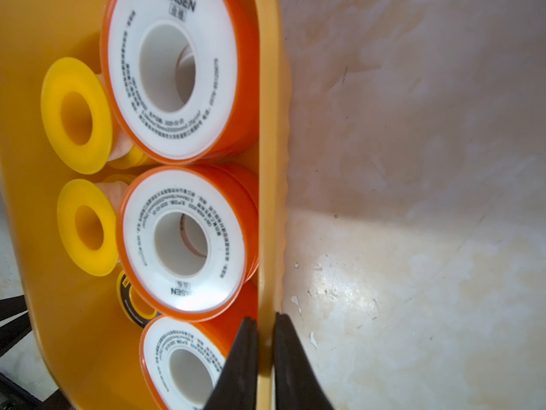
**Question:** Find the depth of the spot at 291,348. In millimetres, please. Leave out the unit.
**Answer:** 75

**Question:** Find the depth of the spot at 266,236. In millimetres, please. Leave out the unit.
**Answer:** 79

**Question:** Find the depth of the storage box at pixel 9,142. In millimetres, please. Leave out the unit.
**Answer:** 129

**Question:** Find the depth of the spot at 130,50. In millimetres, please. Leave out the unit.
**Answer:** 100

